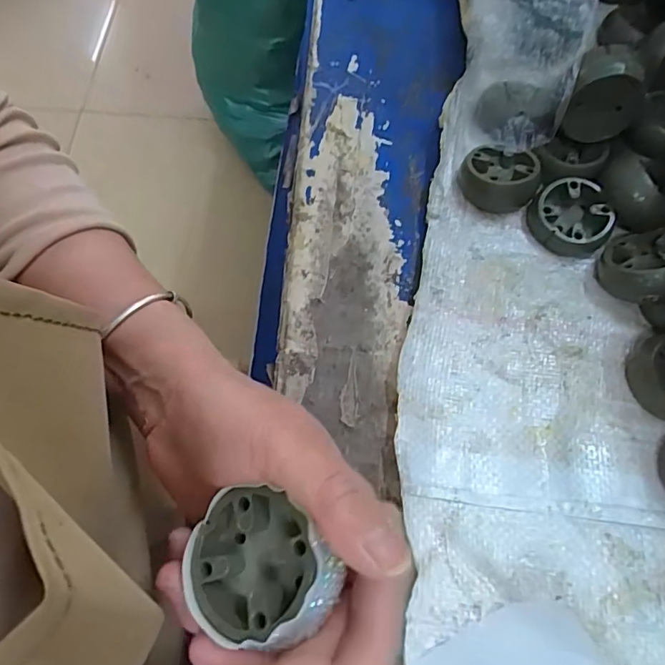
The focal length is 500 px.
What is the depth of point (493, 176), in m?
0.339
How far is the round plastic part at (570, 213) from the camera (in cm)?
34.2
